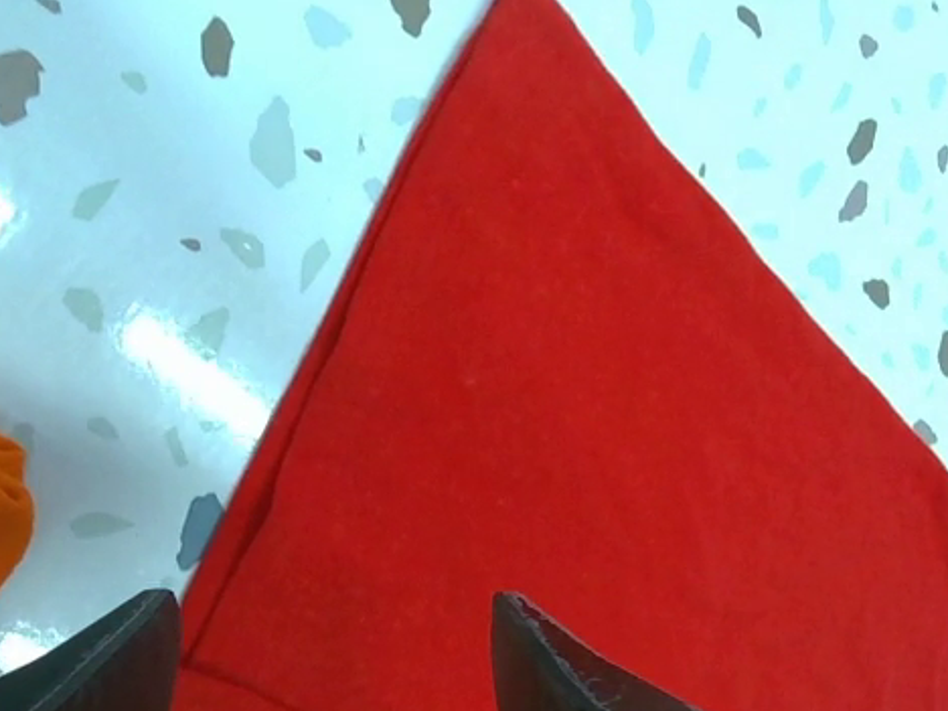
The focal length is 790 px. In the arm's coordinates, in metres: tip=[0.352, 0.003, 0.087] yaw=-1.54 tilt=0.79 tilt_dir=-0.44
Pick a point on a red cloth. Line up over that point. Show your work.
Red cloth: pixel (562, 398)
Spot straight below the gripper: (224, 523)
Error right in the image ≈ 0.113 m
Error up in the image ≈ 0.033 m
Image right, in the arm's axes = (cos(yaw), sin(yaw)) = (cos(-1.54), sin(-1.54)) = (0.031, -1.000)
Image up, in the arm's axes = (-sin(yaw), cos(yaw)) = (1.000, 0.031)
Move = error right × image right + error up × image up = 0.113 × (0.031, -1.000) + 0.033 × (1.000, 0.031) = (0.037, -0.112) m
Goal = tip + move = (0.352, 0.003) + (0.037, -0.112) = (0.389, -0.109) m
Distance to move = √(0.037² + (-0.112)²) = 0.118 m
Lined up to begin with (within 0.02 m)? 0.118 ≥ 0.02, so no
